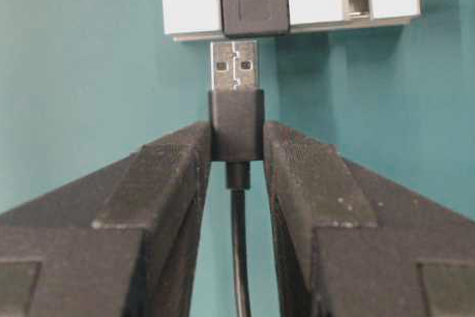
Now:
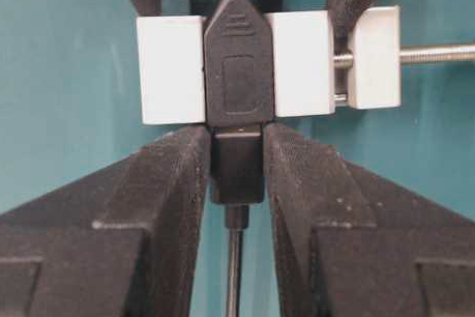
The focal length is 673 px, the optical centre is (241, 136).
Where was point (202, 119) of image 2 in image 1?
[218, 28]
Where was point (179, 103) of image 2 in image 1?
[197, 12]
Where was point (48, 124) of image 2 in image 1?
[98, 68]
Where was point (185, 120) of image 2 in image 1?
[203, 29]
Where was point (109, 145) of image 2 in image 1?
[155, 79]
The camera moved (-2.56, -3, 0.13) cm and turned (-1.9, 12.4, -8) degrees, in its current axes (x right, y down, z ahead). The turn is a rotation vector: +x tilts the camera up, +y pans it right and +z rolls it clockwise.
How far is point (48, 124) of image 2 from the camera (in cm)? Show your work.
In image 1: (98, 68)
Lens distortion: small
Corrected for the turn = (98, 68) rotated by (1.9, -12.4, 8) degrees = (-51, 8)
Parallax in y = 8 - 124 = -116 px
Pixels from centre = 8 - 136 = -128 px
Depth = (focal length * move down - pixels from centre * move ahead) / parallax = (673 * (-3) - (-128) * 0.13) / (-116) = (-2019 - (-16.64)) / (-116) = -2002.36 / (-116) = 17.3 cm
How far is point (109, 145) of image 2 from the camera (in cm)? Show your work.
In image 1: (155, 79)
Lens distortion: small
Corrected for the turn = (155, 79) rotated by (1.9, -12.4, 8) degrees = (11, 30)
Parallax in y = 30 - 145 = -115 px
Pixels from centre = 30 - 136 = -106 px
Depth = (focal length * move down - pixels from centre * move ahead) / parallax = (673 * (-3) - (-106) * 0.13) / (-115) = (-2019 - (-13.78)) / (-115) = -2005.22 / (-115) = 17.4 cm
